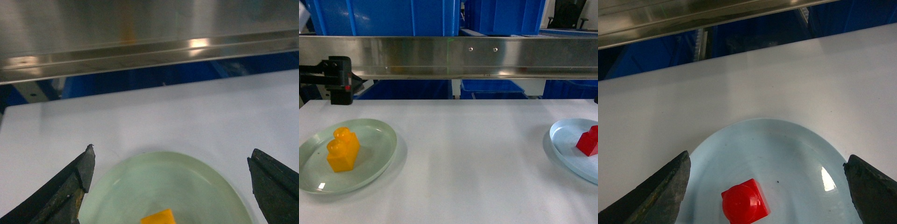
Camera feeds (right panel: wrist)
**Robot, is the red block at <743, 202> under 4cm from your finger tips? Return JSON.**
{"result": false}

